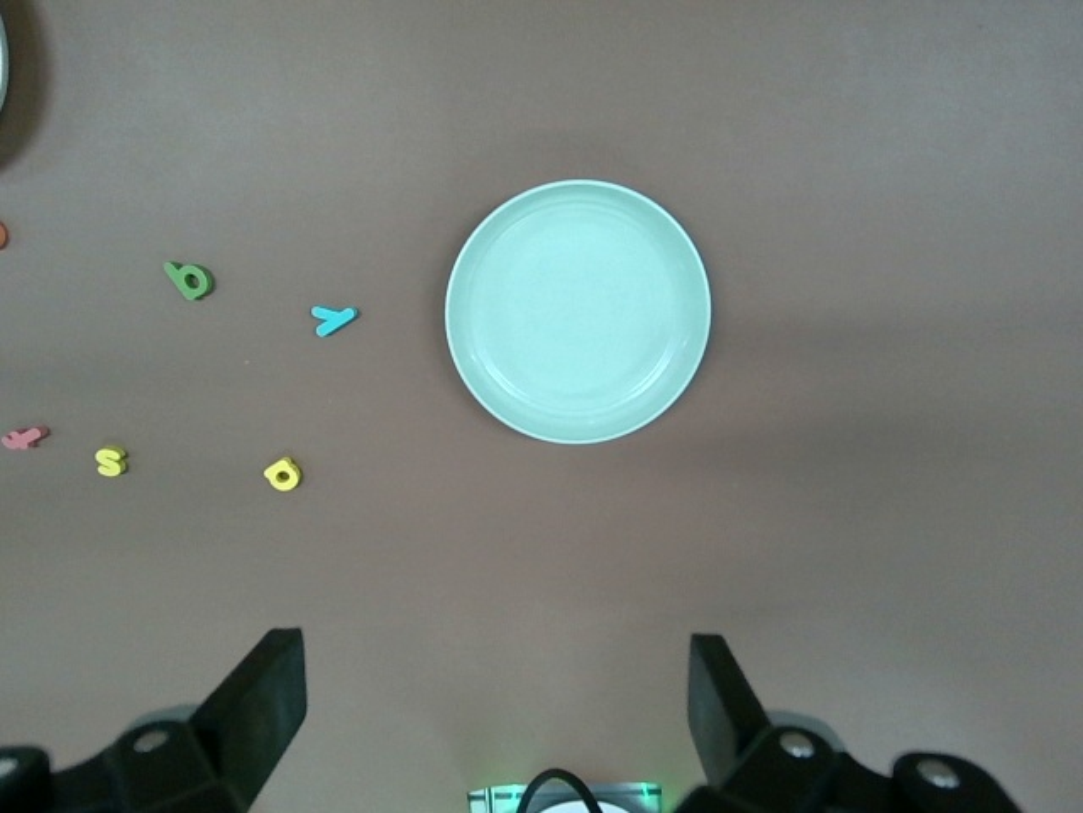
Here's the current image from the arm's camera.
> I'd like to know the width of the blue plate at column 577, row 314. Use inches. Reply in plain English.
About 7.8 in across.
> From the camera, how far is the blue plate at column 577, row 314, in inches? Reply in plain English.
Around 20.1 in.
